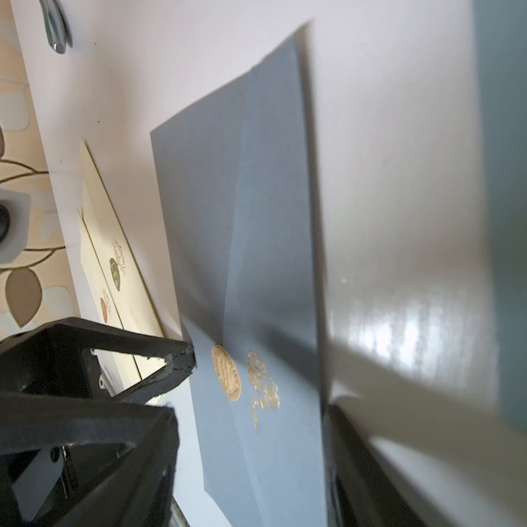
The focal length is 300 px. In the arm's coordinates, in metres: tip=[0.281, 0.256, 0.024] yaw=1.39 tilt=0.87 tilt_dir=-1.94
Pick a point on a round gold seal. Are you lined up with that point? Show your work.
Round gold seal: at (224, 365)
Going straight down, the gripper lands at: (290, 396)
Offset right in the image ~ -0.042 m
Offset up in the image ~ -0.012 m, after correcting for the viewing angle (in raw pixels, the point is above the landing spot)
Image right, in the arm's axes = (cos(yaw), sin(yaw)) = (cos(1.39), sin(1.39)) = (0.180, 0.984)
Image up, in the arm's axes = (-sin(yaw), cos(yaw)) = (-0.984, 0.180)
Move = offset right * image right + offset up * image up = -0.042 * (0.180, 0.984) + (-0.012) * (-0.984, 0.180) = (0.004, -0.043) m
New position = tip + move = (0.281, 0.256) + (0.004, -0.043) = (0.285, 0.213) m
Length of the move = sqrt(0.004**2 + (-0.043)**2) = 0.043 m
Lined up (within 0.02 m)? 0.043 >= 0.02, so no
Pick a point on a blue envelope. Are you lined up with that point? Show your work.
Blue envelope: at (229, 150)
Going straight down, the gripper lands at: (290, 396)
Offset right in the image ~ -0.028 m
Offset up in the image ~ 0.079 m
Image right, in the arm's axes = (cos(yaw), sin(yaw)) = (cos(1.39), sin(1.39)) = (0.180, 0.984)
Image up, in the arm's axes = (-sin(yaw), cos(yaw)) = (-0.984, 0.180)
Move = offset right * image right + offset up * image up = -0.028 * (0.180, 0.984) + 0.079 * (-0.984, 0.180) = (-0.083, -0.013) m
New position = tip + move = (0.281, 0.256) + (-0.083, -0.013) = (0.198, 0.243) m
Length of the move = sqrt((-0.083)**2 + (-0.013)**2) = 0.084 m
Lined up (within 0.02 m)? 0.084 >= 0.02, so no
